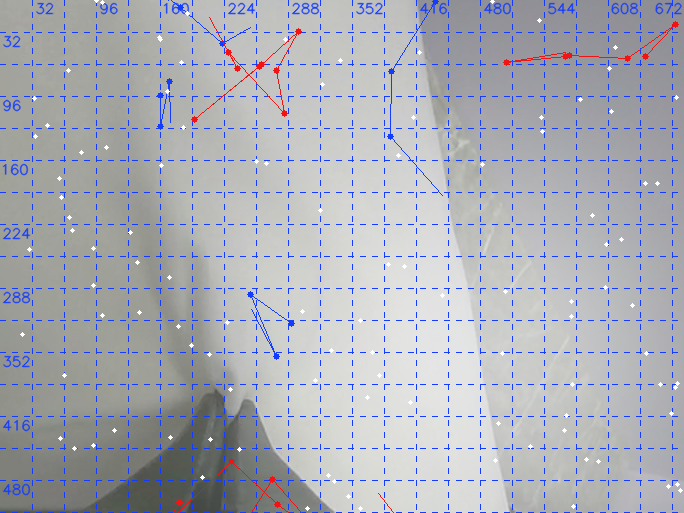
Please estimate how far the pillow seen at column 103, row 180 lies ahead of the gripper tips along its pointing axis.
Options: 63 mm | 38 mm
63 mm
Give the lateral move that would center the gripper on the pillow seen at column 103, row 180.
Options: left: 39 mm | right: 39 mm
left: 39 mm
